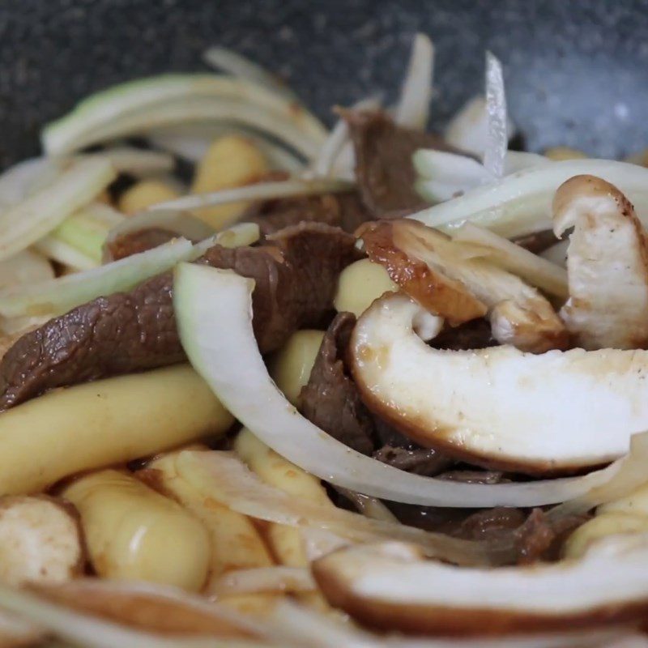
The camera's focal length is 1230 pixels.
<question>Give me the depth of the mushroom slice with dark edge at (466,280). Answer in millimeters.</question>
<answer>174mm</answer>
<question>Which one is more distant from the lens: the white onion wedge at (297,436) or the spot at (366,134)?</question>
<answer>the spot at (366,134)</answer>
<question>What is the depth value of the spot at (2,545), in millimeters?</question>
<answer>155mm</answer>
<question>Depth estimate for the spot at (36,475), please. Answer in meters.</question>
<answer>0.168m</answer>
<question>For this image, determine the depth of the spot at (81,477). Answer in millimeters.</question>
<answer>172mm</answer>
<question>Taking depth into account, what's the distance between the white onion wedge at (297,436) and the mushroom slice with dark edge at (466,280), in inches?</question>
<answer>1.3in</answer>
